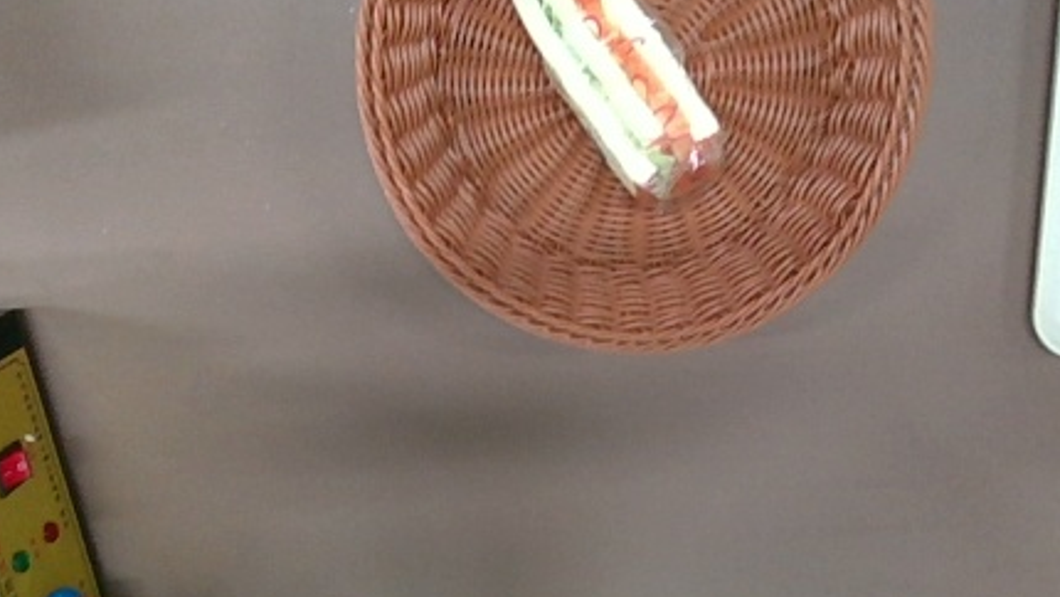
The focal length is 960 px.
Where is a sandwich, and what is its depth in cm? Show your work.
Location: (619, 60)
Opposite edges: (564, 95), (660, 29)
Size in the image = sqrt((660 - 564)**2 + (95 - 29)**2) = 116 px
Actual size ~ 5.3 cm
Distance = focal length * actual size / size in the image = 960 * 5.3 / 116 = 43.9 cm
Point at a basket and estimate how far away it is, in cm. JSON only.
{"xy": [479, 220], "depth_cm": 55.1}
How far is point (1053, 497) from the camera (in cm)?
63.3
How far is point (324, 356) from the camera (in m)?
0.61
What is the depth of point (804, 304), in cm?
58.7
